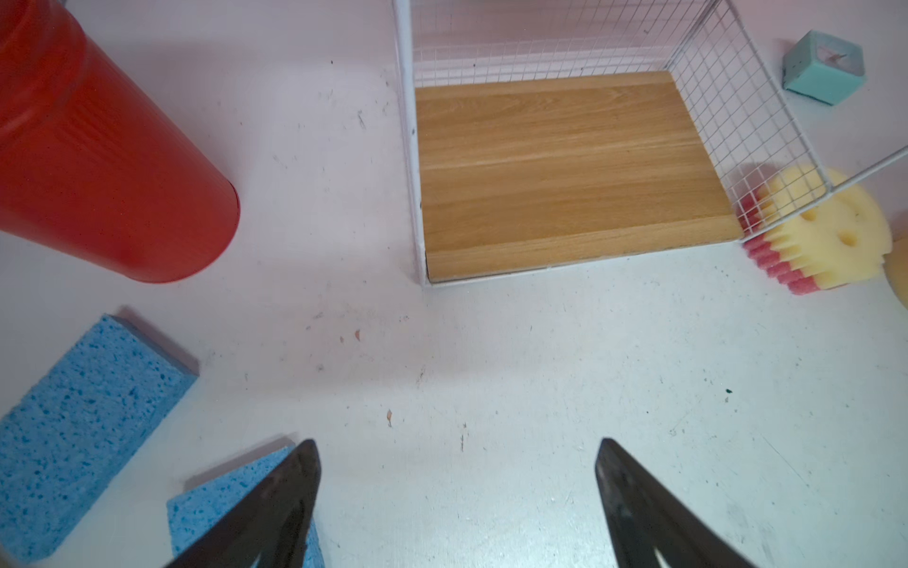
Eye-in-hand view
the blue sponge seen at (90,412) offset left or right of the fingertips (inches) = left 10
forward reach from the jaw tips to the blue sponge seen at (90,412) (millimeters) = 93
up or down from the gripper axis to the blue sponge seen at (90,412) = down
